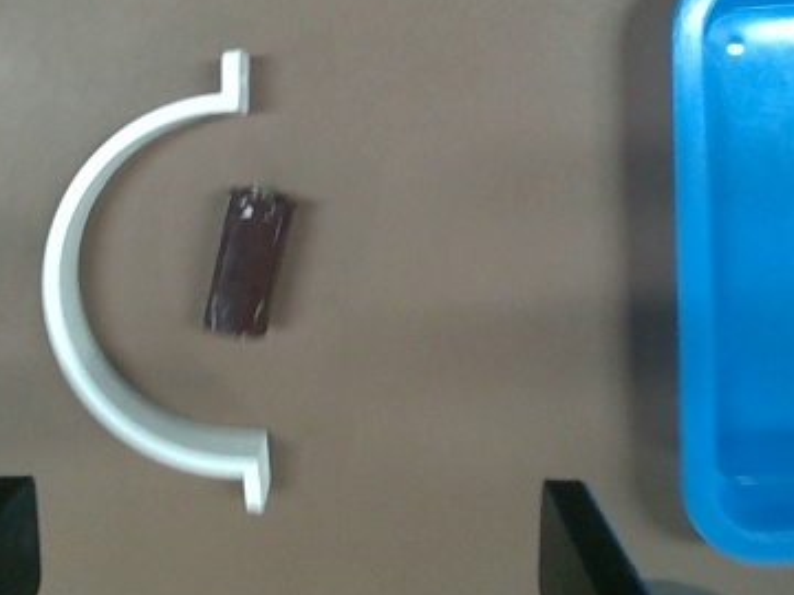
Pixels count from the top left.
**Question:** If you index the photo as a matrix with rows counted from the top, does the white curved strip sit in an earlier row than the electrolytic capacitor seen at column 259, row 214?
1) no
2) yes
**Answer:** 1)

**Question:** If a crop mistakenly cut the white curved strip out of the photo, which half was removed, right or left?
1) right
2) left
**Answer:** 2)

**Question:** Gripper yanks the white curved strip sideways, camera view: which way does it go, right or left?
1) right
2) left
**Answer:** 1)

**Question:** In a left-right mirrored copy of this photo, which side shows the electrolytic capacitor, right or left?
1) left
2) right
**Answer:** 2)

